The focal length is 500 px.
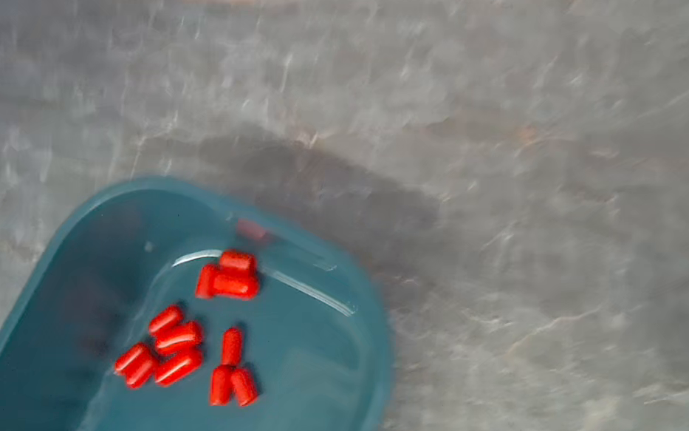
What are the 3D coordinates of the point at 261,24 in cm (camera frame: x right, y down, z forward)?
(-4.9, -10.7, 33.1)

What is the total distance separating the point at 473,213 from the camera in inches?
10.58

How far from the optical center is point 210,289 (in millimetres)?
278

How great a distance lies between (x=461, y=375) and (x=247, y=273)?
0.412 ft

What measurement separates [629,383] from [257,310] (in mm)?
197

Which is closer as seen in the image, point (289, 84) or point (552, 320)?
point (552, 320)

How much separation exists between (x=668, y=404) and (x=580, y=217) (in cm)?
9.8

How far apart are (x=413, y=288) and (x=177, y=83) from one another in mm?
189

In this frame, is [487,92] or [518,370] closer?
[518,370]

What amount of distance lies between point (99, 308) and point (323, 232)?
11.9cm

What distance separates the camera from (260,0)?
33.6 cm

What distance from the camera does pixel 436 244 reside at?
0.267m

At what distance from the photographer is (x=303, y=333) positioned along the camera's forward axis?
0.264 m

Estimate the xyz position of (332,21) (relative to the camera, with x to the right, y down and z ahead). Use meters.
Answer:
(-0.005, -0.108, 0.322)

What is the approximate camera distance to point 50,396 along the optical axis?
0.250 meters

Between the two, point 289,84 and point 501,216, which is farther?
point 289,84

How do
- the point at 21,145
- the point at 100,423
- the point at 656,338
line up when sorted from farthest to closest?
1. the point at 21,145
2. the point at 100,423
3. the point at 656,338

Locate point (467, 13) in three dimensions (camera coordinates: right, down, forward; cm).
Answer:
(7.5, -11.0, 30.7)

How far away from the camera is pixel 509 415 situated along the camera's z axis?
0.764ft

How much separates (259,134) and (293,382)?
0.137 meters

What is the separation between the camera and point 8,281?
311 mm

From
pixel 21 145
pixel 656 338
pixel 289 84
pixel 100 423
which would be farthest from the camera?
pixel 21 145

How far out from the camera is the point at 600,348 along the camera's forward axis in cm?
23.5
